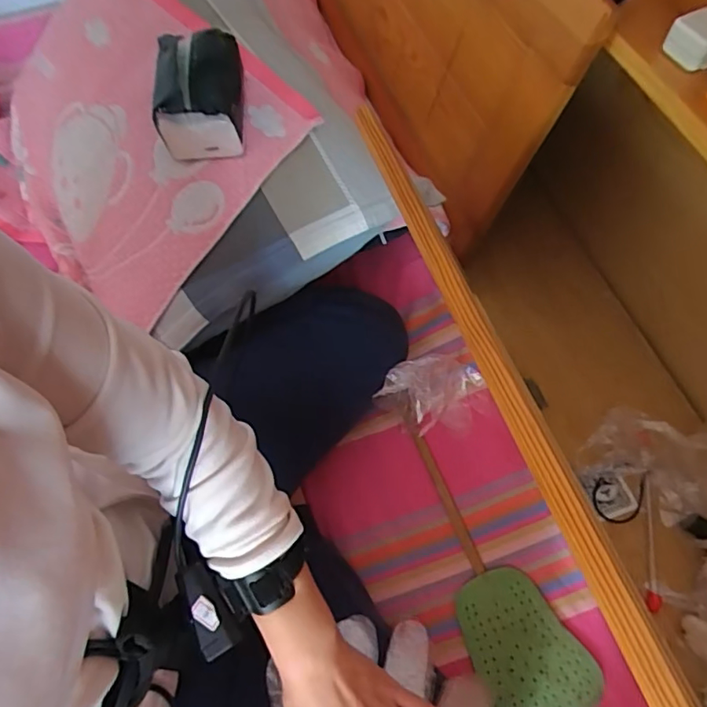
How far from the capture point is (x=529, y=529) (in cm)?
60.2

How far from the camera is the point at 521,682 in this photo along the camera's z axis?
0.541 metres

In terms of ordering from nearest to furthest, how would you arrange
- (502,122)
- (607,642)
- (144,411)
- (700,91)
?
(144,411) < (700,91) < (607,642) < (502,122)

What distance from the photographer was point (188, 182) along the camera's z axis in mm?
589

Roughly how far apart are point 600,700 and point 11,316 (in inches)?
24.10

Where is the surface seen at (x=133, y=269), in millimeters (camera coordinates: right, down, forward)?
(-250, -95, 597)

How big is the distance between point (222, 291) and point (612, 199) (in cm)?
51.6

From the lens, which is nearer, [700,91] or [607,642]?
[700,91]

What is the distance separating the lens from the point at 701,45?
0.457 m

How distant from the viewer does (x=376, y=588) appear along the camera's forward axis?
0.606 metres

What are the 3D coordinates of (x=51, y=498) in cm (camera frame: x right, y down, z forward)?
(-15.2, 7.3, 26.5)

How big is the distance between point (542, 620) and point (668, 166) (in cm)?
53.1

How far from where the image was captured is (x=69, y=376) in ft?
0.962

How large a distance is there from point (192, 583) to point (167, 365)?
176 millimetres

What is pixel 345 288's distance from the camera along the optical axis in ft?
2.207

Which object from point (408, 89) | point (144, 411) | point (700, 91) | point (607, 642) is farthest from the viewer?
point (408, 89)

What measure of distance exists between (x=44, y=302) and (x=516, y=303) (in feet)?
2.189

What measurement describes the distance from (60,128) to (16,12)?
0.437 meters

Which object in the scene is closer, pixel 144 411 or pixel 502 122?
pixel 144 411

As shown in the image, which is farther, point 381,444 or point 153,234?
point 381,444

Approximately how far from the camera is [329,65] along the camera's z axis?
2.572 ft

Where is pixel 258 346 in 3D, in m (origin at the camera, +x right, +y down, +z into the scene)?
(-0.117, -0.008, 0.644)

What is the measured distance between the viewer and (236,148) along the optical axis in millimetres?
577
